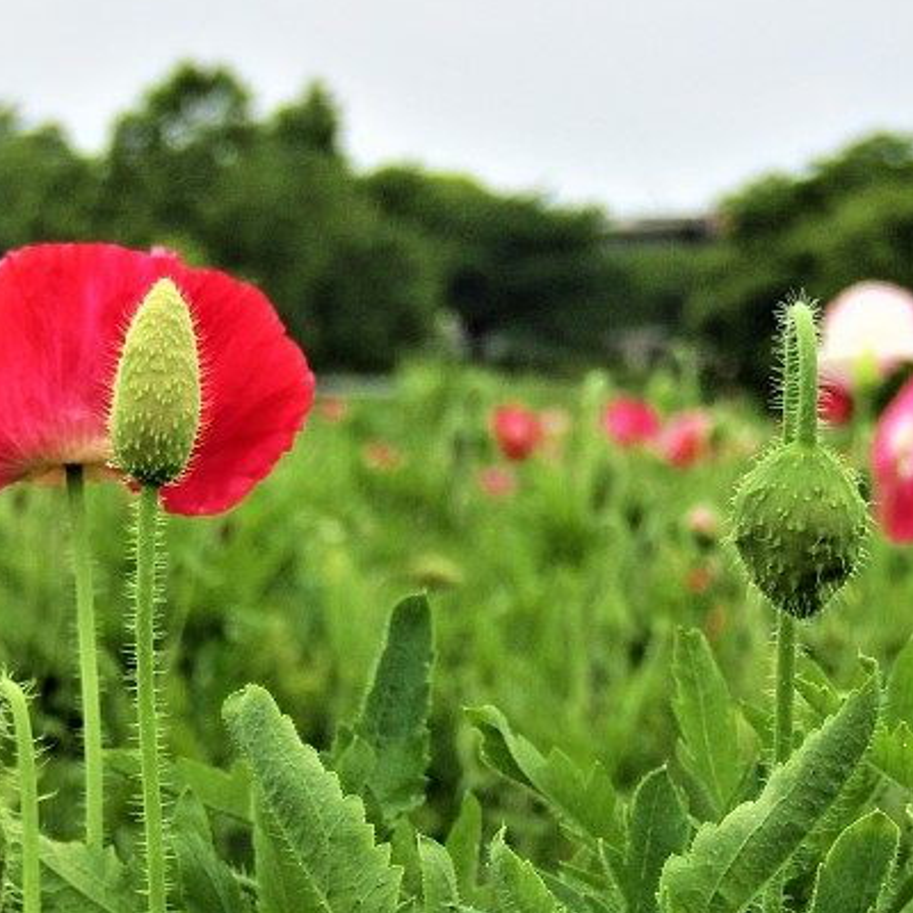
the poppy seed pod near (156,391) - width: 11 millimetres
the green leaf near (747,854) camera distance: 409 millimetres
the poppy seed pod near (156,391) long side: 27 millimetres
